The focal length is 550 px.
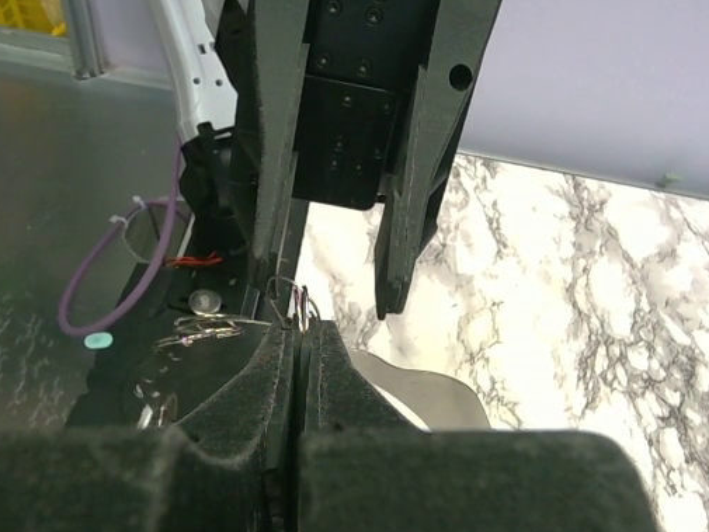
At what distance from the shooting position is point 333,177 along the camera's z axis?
0.729 ft

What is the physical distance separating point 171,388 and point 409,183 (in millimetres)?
364

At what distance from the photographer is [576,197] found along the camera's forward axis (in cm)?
73.3

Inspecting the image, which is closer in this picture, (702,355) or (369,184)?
(369,184)

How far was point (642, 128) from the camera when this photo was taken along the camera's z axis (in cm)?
77.0

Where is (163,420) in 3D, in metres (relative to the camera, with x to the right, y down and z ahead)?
(-0.156, 0.126, 0.442)

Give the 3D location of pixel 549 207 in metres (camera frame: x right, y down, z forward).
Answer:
(0.247, -0.075, 0.708)

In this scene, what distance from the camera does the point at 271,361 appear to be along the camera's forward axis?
107 millimetres

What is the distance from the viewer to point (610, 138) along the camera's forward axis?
0.78 metres

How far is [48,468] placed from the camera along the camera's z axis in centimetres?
3.1

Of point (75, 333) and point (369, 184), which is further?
point (75, 333)

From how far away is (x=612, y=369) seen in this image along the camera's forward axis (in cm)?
55.7

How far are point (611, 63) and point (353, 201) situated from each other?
0.62m

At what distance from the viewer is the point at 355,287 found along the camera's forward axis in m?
0.57

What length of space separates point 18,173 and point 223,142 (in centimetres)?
30.0

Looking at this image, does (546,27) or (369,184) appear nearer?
(369,184)

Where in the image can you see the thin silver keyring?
[298,303]

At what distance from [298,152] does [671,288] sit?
587mm
